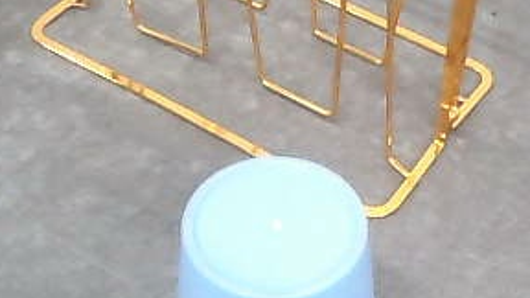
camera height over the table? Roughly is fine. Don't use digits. Thirty centimetres.
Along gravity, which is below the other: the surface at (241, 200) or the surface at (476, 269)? The surface at (476, 269).
